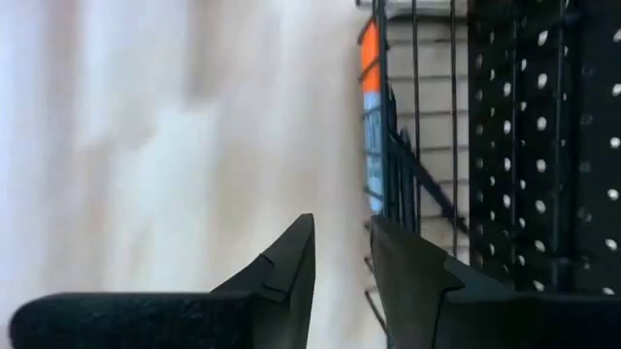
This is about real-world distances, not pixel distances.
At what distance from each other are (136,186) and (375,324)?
8.79 inches

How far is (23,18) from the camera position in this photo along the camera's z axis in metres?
0.204

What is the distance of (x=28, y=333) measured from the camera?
35mm

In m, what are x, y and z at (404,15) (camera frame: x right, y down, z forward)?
(0.072, -0.132, 0.256)

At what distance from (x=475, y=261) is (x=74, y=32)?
34.2 centimetres

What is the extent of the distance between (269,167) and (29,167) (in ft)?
0.528

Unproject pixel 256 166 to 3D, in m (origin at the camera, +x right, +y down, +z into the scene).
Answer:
(-0.045, -0.008, 0.242)

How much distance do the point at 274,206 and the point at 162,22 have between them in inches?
6.09

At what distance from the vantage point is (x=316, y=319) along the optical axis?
0.261 metres

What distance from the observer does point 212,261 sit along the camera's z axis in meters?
0.240

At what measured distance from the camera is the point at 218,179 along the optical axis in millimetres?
237

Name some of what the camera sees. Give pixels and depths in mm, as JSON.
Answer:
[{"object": "basket", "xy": [413, 174], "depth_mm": 256}]

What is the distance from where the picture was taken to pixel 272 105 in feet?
0.791

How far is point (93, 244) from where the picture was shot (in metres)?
0.222

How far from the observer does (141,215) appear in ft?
0.744
